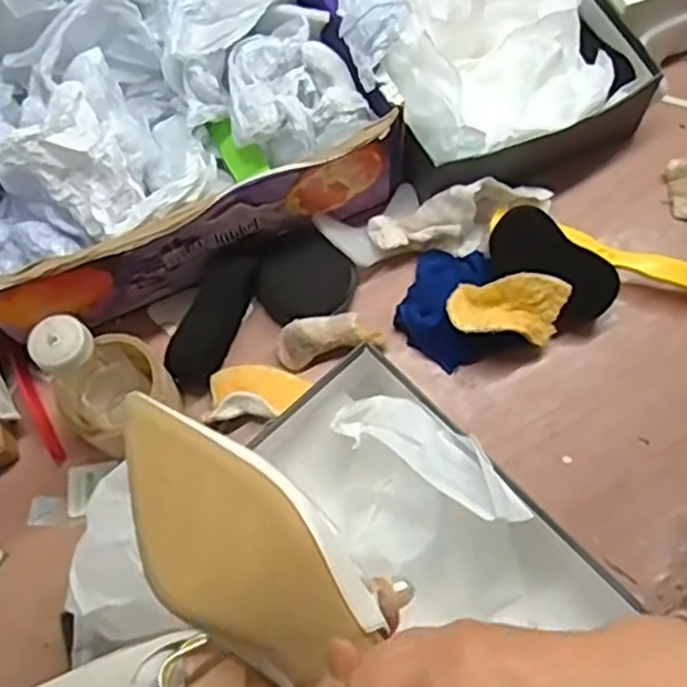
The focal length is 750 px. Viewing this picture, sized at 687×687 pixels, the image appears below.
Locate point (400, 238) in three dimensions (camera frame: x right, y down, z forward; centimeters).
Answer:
(5.6, -10.3, 71.6)

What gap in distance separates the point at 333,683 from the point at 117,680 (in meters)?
0.280

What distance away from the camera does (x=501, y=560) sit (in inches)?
23.70

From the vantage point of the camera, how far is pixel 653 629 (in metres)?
0.323

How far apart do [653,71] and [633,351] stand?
0.923 feet

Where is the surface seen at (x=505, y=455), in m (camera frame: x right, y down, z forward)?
(0.146, 0.098, 0.671)

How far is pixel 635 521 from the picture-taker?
64.3 centimetres

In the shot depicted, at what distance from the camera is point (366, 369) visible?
656mm

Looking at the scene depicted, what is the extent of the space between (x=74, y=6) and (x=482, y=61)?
0.391m

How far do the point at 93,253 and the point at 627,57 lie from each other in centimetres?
55.6

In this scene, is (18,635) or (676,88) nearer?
(18,635)

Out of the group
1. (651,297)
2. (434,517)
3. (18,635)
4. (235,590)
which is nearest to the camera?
(235,590)

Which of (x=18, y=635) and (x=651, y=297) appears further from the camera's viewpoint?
(x=651, y=297)

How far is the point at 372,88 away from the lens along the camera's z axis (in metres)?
0.644

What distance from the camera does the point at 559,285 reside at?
66.9 cm

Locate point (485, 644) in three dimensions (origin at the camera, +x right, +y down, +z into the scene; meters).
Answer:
(0.060, 0.124, 0.318)

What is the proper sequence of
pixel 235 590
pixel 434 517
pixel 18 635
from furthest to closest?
pixel 18 635 → pixel 434 517 → pixel 235 590

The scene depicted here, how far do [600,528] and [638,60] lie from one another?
1.506 feet

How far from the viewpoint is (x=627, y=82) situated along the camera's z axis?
29.17 inches

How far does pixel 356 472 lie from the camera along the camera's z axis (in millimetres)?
640

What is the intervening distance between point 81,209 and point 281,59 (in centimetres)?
22.3

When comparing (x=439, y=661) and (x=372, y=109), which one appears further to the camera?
(x=372, y=109)

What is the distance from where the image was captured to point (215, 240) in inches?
27.23
